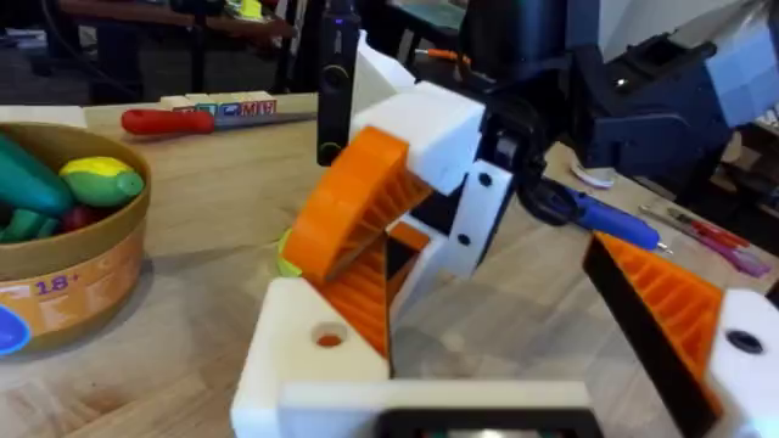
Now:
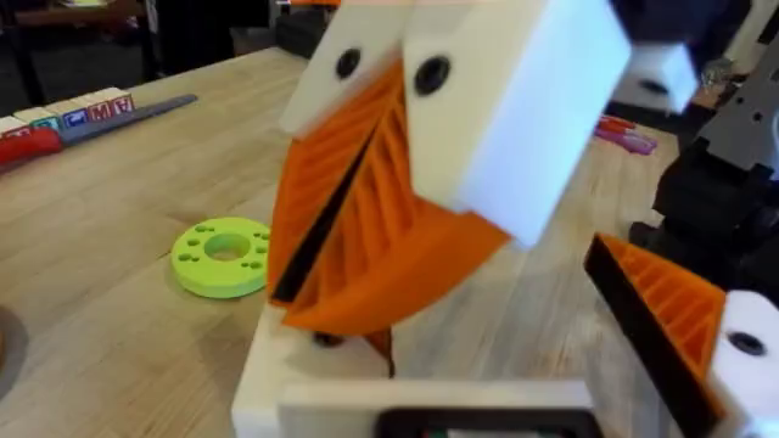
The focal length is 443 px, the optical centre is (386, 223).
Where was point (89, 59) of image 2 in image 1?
[232, 64]
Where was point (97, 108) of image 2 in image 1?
[248, 106]
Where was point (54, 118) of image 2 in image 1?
[214, 105]
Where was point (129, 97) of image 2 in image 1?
[274, 103]
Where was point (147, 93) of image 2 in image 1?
[287, 102]
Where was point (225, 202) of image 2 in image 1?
hidden
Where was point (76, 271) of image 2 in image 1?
[200, 234]
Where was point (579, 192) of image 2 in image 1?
hidden
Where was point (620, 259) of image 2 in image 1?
on the gripper
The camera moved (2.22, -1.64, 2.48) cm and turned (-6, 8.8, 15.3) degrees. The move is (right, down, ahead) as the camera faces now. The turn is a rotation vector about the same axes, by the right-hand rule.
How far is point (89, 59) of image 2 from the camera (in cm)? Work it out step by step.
Match in image 1: (232, 64)
Lens distortion: small
With the camera's turn undone = (232, 64) rotated by (6, -8.8, -15.3) degrees = (94, 58)
Disparity in x = 94 − 89 = 5 px, too small to triangulate
Estimated depth ≈ 285.6 cm
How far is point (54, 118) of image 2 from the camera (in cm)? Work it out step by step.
Match in image 1: (214, 105)
Lens distortion: small
With the camera's turn undone = (214, 105) rotated by (6, -8.8, -15.3) degrees = (88, 108)
Disparity in x = 88 − 54 = 34 px
Pixels from centre = 88 − 386 = -298 px
Depth = (focal length × move right − pixels from centre × move ahead) ÷ disparity = (443 × 2.22 − (-298) × 2.48) ÷ 34 = (983.46 − (-739.04)) ÷ 34 = 1722.5 ÷ 34 = 50.7 cm
